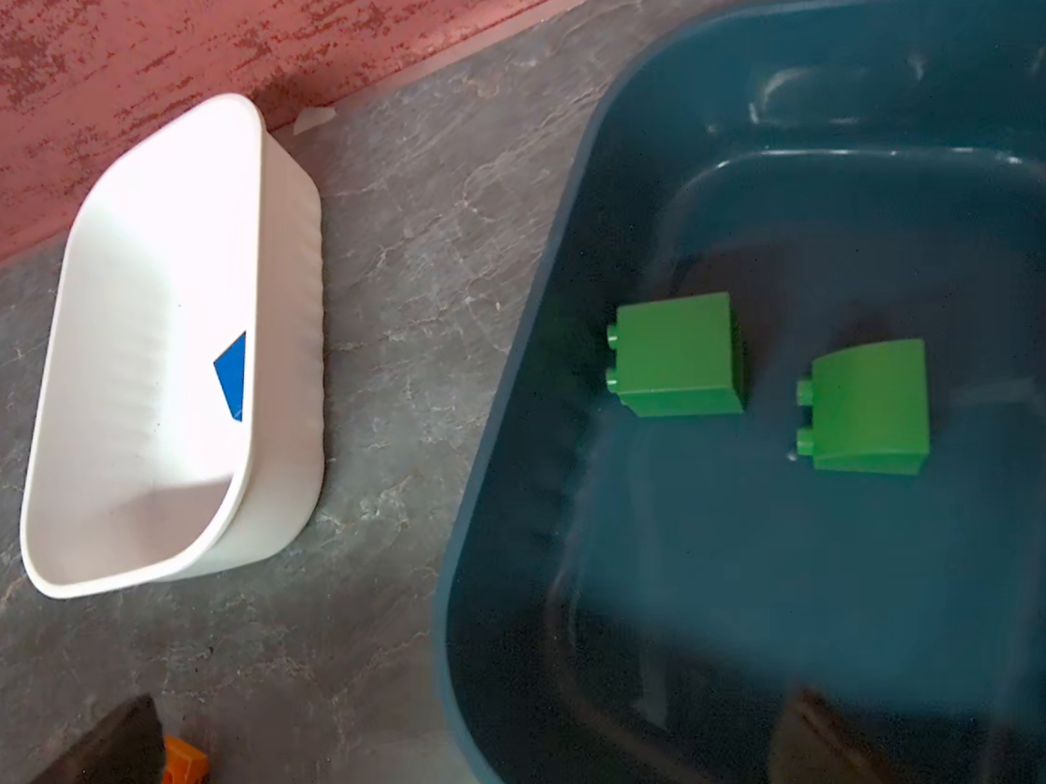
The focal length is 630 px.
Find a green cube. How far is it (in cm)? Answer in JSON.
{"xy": [679, 351], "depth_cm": 21.6}
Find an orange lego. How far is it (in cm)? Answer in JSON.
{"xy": [186, 763], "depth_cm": 29.5}
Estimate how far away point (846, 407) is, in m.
0.19
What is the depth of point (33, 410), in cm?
48.3
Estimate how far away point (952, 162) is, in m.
0.21
